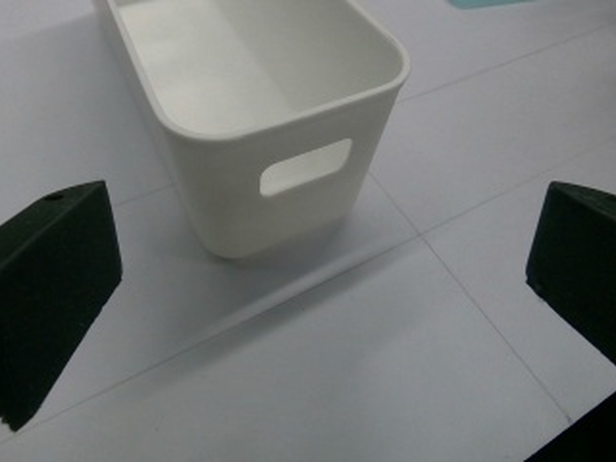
I want to know how far the spot at pixel (x=470, y=147) is from the camera. In inches, please.
It's about 10.6 in away.

Along the viewing direction, how far away is the spot at pixel (x=391, y=282) (inches)?
Estimated at 8.4 in.

Depth order question: does the spot at pixel (x=434, y=37) come after the spot at pixel (x=530, y=295) going away from the camera? Answer yes or no.
Yes.

Is the gap between the camera and the spot at pixel (x=507, y=199) smaller than 4.6 in? Answer yes or no.
No.

how far away is the spot at pixel (x=108, y=380) from the spot at pixel (x=434, y=37)
In inches, please.
About 12.8 in apart.

Quick one: the spot at pixel (x=303, y=243) or the spot at pixel (x=108, y=380), which is farther out from the camera?
It would be the spot at pixel (x=303, y=243).

Any idea how far the spot at pixel (x=530, y=295) is from the spot at pixel (x=470, y=147) (inches)?
The distance is about 4.0 in.

